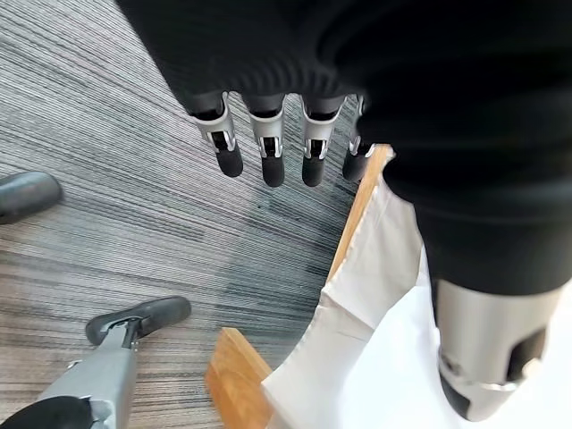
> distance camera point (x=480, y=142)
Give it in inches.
1.9 inches
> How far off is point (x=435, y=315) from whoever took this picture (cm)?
7.7 centimeters
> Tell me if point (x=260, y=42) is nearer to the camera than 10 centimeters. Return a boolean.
True
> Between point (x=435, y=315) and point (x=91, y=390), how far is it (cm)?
36.2 centimeters
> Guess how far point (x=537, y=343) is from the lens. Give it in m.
0.063 meters
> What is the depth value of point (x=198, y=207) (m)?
0.567 meters
